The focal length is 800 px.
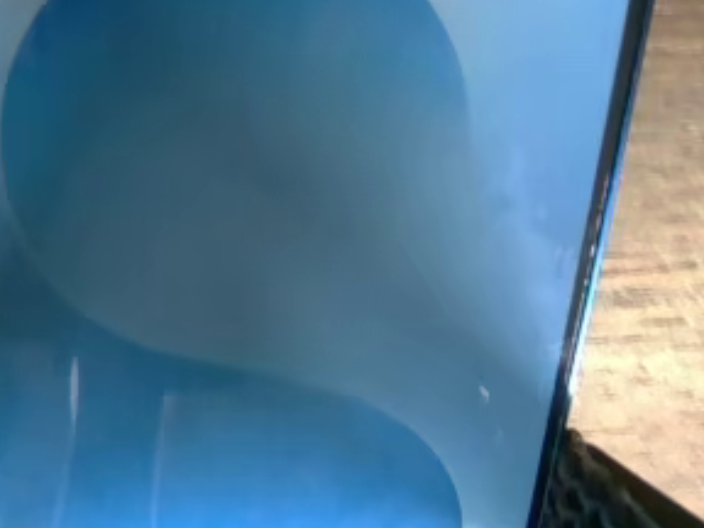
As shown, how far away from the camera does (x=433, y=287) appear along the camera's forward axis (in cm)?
8.6

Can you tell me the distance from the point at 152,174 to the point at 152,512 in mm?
40

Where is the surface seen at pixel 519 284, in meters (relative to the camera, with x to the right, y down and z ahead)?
(0.018, 0.002, 0.089)

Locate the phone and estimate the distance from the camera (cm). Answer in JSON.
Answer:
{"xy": [238, 211], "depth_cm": 7.7}

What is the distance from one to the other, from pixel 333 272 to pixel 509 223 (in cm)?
1.9

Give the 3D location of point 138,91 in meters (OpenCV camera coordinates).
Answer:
(-0.020, -0.016, 0.070)

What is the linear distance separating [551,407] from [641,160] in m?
0.031

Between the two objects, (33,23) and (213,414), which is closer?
(33,23)

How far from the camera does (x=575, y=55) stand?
79mm

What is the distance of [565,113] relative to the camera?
0.081 metres

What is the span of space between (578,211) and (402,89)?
25 mm

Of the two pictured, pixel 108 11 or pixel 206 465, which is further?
pixel 206 465

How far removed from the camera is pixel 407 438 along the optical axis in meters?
0.093

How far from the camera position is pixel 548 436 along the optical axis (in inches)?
3.91

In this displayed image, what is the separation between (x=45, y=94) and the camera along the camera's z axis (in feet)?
0.225

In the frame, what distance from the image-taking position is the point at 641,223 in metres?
0.100

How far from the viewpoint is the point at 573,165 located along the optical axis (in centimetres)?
8.4
